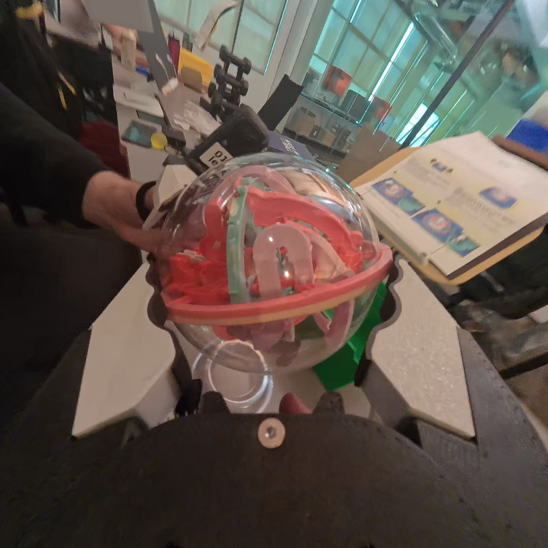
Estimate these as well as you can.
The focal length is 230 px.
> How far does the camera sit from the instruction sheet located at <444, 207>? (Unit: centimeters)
~49.2 cm.
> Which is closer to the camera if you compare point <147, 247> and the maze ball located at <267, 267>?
The maze ball located at <267, 267>.
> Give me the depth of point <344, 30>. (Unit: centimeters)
~429.3 cm.
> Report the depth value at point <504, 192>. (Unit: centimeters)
~47.1 cm.
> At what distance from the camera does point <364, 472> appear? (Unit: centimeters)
~4.4 cm.
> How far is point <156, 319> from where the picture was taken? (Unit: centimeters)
~8.9 cm.
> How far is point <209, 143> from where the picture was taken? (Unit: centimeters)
~25.4 cm.
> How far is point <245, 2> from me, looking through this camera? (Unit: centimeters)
~381.7 cm.
